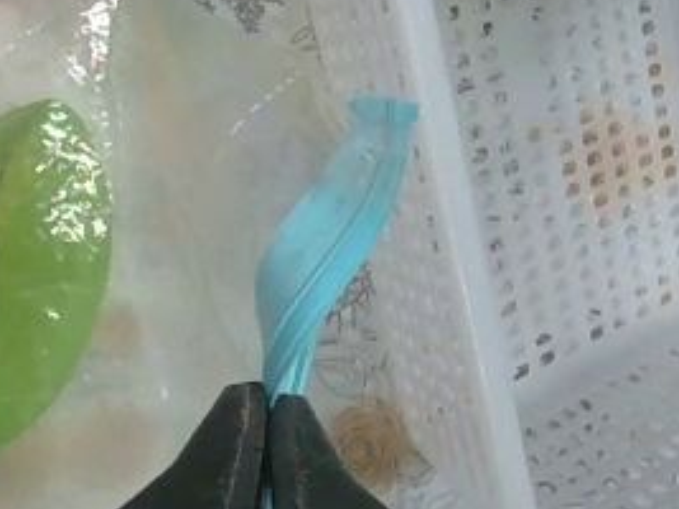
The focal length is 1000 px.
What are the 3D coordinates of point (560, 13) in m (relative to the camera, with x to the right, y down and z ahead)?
(0.093, -0.101, 0.430)

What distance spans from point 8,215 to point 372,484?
200 millimetres

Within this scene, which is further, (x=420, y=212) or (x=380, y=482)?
(x=380, y=482)

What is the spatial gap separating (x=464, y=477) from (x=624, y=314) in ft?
0.502

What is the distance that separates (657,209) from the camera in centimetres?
47.3

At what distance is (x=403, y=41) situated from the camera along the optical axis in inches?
10.37

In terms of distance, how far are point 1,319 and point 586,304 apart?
0.280 meters

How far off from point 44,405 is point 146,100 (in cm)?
11.5

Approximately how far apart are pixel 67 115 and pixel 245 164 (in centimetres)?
8.1

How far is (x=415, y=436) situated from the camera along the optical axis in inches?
15.22

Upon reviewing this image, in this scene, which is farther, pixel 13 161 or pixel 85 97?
pixel 85 97

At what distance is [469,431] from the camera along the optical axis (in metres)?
0.327

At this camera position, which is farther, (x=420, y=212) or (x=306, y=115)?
(x=306, y=115)

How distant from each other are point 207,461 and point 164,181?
23.8 cm

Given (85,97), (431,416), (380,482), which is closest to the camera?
(85,97)

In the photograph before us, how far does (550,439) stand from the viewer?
1.361 ft

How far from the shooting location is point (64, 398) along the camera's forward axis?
1.060 ft

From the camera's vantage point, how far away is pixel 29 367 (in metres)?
0.258

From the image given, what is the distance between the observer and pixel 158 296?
34.0 centimetres

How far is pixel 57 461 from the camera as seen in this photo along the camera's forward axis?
1.059ft

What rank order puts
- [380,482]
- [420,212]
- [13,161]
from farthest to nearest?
[380,482] > [420,212] > [13,161]

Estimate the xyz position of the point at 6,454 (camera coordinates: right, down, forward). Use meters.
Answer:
(-0.107, 0.064, 0.313)

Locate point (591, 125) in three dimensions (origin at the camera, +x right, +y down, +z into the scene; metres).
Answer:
(0.109, -0.056, 0.445)
